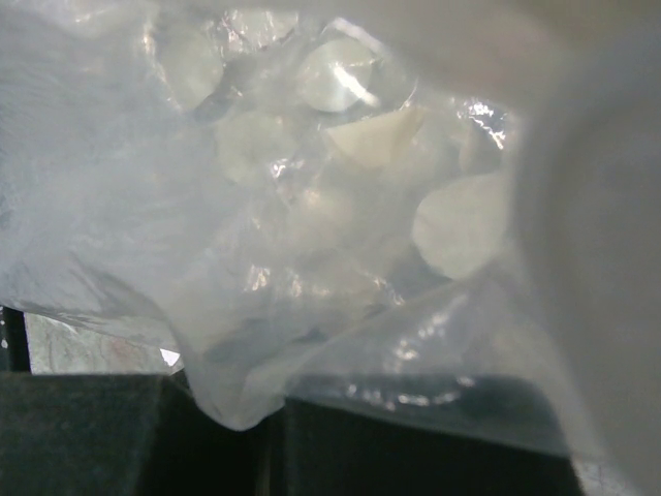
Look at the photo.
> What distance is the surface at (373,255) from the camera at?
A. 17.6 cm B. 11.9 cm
A.
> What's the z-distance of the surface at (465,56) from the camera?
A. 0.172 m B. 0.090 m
A.
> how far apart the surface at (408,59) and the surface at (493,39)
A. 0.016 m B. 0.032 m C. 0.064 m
B.
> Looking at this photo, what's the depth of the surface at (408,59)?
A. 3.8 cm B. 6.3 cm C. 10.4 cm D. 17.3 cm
D.
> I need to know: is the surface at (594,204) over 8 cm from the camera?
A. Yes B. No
A.
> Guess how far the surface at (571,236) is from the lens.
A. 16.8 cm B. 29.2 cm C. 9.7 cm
A.
